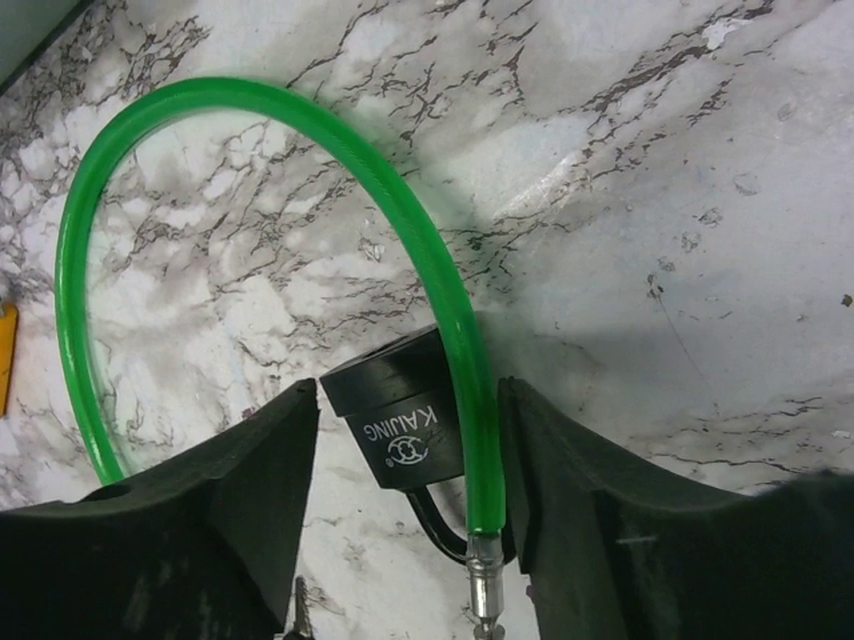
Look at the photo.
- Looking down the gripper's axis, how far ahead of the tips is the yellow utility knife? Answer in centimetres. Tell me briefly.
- Looks like 15 centimetres.
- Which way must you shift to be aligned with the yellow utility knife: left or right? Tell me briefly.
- Left.
